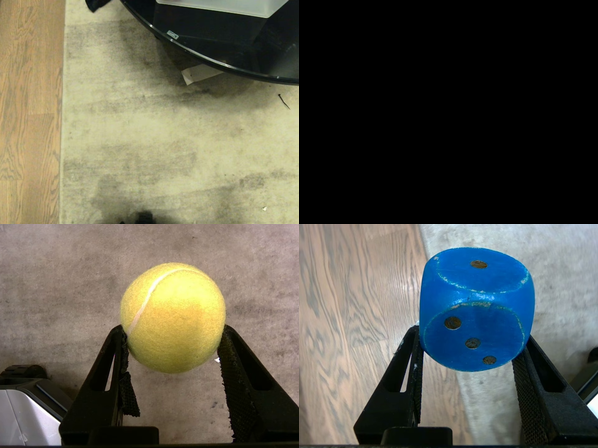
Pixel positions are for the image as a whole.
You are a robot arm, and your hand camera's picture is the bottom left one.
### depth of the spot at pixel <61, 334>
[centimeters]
Depth: 55.2 centimeters.

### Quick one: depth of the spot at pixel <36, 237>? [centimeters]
It's roughly 54.4 centimeters from the lens.

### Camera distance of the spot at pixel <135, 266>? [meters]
0.541 meters from the camera.

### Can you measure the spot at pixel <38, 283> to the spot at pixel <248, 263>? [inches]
Approximately 22.3 inches.

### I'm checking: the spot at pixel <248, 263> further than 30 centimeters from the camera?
Yep

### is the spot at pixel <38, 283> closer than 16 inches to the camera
Nope

